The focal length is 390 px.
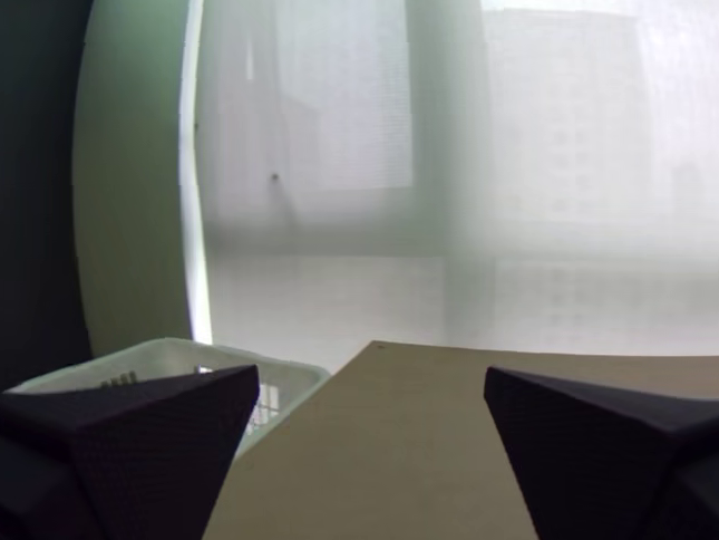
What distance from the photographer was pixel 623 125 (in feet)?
1.544

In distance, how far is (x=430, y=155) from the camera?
0.597 m

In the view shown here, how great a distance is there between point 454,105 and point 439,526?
570mm

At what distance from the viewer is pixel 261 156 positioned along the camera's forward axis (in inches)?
27.09

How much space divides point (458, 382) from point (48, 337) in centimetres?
115.1

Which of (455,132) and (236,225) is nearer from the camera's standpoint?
(455,132)

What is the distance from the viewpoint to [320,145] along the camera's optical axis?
648 mm

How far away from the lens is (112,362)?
55.8 cm

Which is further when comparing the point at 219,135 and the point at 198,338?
the point at 198,338

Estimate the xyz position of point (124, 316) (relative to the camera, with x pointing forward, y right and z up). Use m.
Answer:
(0.914, -0.650, -0.123)

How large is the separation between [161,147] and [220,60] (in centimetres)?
23.9

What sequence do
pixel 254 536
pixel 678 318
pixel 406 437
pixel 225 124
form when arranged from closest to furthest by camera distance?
pixel 254 536
pixel 406 437
pixel 678 318
pixel 225 124

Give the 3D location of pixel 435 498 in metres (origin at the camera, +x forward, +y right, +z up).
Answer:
(0.250, 0.056, -0.172)

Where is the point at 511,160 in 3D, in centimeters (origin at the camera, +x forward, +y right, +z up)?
(55.6, 23.7, 17.4)

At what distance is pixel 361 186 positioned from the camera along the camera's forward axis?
2.102 ft

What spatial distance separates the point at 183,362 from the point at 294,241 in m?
0.308

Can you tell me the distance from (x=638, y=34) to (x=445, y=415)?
2.161ft

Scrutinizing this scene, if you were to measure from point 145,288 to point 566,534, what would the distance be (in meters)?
0.985

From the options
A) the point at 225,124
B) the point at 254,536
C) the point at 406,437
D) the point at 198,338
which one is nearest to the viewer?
the point at 254,536

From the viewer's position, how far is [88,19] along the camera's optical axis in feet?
2.744

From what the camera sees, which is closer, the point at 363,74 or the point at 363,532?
the point at 363,532

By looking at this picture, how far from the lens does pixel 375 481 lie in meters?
0.276

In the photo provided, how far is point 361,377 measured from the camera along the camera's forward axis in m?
0.477
